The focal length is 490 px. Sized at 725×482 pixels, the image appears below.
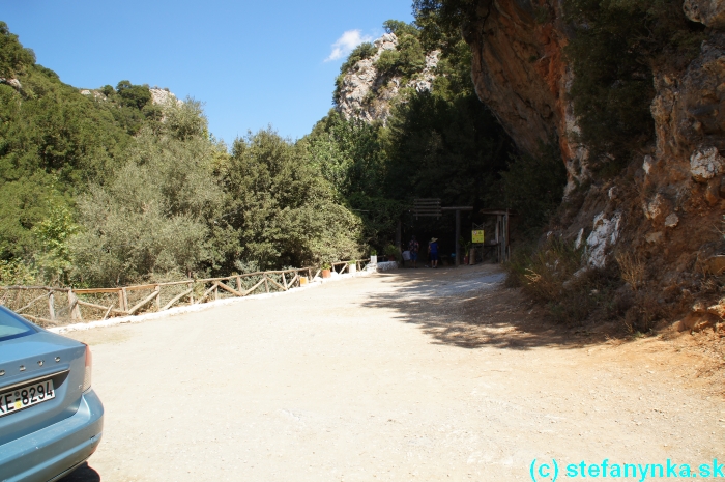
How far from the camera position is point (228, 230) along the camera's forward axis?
20250 millimetres

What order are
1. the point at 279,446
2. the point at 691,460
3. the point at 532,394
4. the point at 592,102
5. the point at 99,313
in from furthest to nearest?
the point at 99,313 > the point at 592,102 > the point at 532,394 > the point at 279,446 > the point at 691,460

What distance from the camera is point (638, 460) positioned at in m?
3.33

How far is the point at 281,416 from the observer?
15.1 feet

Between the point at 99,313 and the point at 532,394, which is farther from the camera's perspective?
the point at 99,313

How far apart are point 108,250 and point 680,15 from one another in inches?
643

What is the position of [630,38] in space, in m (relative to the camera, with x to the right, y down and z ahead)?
(4.40, -3.32, 8.09)

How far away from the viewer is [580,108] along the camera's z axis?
991 cm

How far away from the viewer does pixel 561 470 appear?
3297mm

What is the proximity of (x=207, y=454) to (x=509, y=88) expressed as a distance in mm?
19813

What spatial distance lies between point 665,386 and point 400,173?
24619mm

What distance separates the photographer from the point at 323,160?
28.3 meters

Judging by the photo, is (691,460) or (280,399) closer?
(691,460)

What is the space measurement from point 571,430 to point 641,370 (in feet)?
5.58

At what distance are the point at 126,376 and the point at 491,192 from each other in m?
22.0

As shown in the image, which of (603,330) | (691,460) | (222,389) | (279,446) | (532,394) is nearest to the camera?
(691,460)

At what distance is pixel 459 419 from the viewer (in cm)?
427

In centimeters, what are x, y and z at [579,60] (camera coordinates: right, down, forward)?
(409, -340, 930)

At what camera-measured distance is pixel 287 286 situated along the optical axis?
59.5 ft

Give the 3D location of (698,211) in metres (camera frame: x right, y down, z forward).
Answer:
(4.53, -0.39, 6.64)

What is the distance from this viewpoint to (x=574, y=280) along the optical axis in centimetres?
816

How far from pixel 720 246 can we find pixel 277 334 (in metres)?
6.74

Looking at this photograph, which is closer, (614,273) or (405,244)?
(614,273)
